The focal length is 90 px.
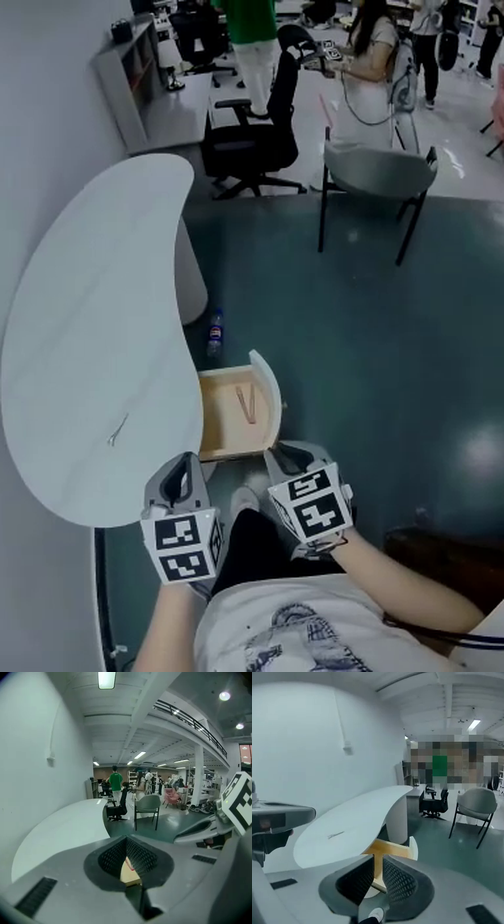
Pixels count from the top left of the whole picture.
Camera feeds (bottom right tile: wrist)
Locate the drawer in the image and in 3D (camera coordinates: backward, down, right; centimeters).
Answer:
(393,848), at (-43.3, 27.6, 8.2)

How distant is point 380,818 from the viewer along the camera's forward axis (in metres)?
0.469

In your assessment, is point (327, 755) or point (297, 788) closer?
point (297, 788)

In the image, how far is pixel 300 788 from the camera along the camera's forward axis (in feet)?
1.903

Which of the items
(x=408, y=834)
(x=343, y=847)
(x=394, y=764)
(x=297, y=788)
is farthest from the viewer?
(x=394, y=764)

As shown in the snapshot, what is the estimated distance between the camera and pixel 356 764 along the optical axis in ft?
3.338

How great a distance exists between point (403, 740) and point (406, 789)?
180.9cm

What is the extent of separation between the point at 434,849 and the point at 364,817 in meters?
1.042

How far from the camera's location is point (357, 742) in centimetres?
99.9

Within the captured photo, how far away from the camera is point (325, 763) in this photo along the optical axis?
73.6cm

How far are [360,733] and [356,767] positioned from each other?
469 millimetres

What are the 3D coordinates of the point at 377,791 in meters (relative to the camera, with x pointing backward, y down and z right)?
(-1.080, -0.082, -0.011)

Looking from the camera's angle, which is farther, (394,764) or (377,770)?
(394,764)

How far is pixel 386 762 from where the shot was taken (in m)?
1.491

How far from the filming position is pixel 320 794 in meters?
0.712

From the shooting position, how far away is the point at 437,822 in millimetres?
1371

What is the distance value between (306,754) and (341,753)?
347 mm

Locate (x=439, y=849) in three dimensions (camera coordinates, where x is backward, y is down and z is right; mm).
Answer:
(-881, 642, 793)
